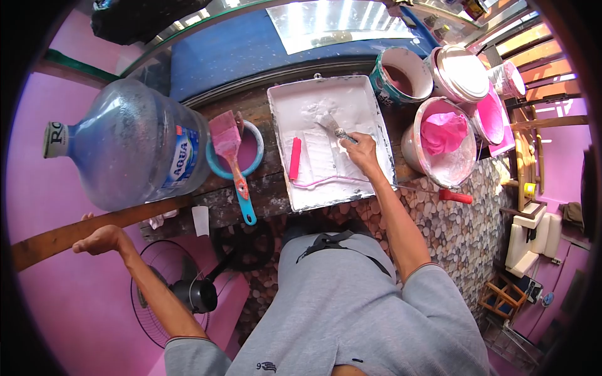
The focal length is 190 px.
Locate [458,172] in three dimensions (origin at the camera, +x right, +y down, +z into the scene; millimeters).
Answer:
(458, -57, 425)

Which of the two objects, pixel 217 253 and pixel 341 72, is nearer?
pixel 341 72

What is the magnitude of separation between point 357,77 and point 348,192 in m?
0.33

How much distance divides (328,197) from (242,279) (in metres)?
1.18

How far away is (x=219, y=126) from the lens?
15.56 inches

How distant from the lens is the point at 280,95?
1.594ft

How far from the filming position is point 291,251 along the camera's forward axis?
51.7 centimetres

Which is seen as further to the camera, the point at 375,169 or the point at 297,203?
the point at 297,203

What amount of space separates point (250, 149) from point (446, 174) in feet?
1.88

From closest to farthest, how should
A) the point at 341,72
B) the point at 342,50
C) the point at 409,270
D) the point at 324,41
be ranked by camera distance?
the point at 409,270 → the point at 342,50 → the point at 341,72 → the point at 324,41

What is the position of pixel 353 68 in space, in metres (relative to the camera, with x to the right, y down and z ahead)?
(0.158, -0.386, 0.496)

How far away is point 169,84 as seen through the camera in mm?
464

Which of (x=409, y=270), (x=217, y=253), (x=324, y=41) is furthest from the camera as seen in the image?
(x=217, y=253)

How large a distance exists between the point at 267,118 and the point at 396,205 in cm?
42.0

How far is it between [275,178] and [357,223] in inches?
15.11

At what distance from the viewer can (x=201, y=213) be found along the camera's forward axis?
544 mm

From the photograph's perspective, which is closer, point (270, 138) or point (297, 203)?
point (297, 203)

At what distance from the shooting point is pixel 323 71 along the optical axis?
49.8 centimetres

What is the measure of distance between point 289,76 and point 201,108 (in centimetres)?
29.5

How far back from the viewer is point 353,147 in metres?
0.40

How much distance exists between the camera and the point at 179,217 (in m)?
0.57

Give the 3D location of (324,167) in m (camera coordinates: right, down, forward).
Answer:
(0.059, -0.064, 0.496)

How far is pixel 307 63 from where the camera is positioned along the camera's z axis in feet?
1.55
